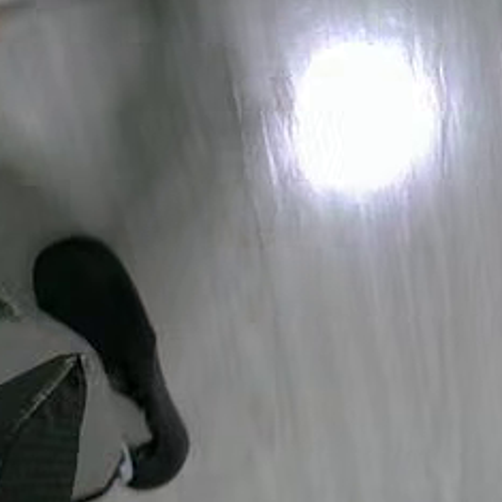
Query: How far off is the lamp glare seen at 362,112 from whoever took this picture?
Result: 58.9 cm
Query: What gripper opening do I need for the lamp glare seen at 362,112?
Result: 10.1 cm
